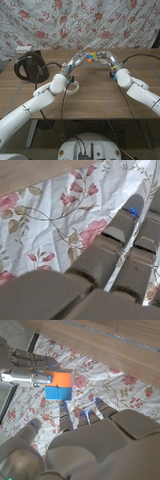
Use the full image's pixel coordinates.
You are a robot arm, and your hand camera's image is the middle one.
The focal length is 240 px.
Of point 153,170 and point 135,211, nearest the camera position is point 135,211.
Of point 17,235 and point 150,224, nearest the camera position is point 150,224.
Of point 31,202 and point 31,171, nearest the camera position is point 31,171.
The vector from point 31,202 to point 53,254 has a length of 4 inches.
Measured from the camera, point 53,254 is 21 inches away.
